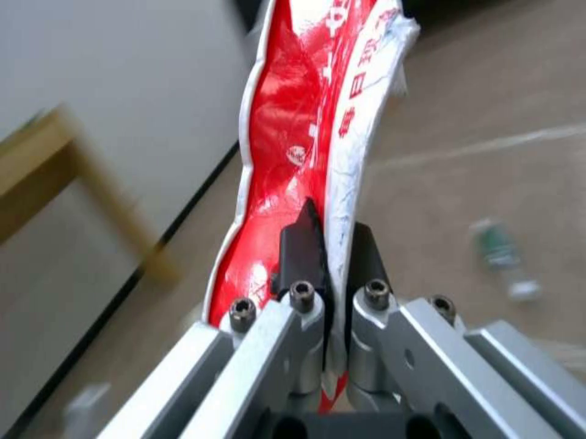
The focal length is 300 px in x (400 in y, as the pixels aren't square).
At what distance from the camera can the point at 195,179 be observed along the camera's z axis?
2115 mm

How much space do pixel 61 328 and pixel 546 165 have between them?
2.102m

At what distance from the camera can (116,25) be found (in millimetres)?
1736

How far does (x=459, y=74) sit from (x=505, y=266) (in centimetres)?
90.5

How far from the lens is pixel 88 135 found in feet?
5.310

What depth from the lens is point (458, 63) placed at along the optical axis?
4.741ft

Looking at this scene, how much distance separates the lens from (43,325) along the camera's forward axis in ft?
4.783

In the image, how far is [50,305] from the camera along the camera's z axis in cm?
148.5

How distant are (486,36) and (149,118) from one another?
192.9 cm

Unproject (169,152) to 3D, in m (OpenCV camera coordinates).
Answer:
(-0.830, -0.339, 1.976)

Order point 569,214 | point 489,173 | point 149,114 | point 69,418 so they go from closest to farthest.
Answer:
point 569,214 < point 489,173 < point 69,418 < point 149,114

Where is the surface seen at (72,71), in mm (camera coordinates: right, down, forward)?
(-1172, -591, 1560)

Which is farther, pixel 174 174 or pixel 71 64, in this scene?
pixel 174 174

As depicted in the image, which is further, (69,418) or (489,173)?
(69,418)

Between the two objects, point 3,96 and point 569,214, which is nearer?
point 569,214

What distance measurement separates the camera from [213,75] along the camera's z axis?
2238 millimetres

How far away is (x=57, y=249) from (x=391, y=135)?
1718 millimetres

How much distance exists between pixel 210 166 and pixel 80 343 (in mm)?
1138

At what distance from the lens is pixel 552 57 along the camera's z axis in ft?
3.663

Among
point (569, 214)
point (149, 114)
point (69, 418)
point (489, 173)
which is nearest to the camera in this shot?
point (569, 214)

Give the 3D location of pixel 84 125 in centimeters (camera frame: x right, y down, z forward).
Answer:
(-114.0, -38.6, 160.5)

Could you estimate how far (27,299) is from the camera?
1.417m

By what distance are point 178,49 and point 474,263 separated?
2035 mm
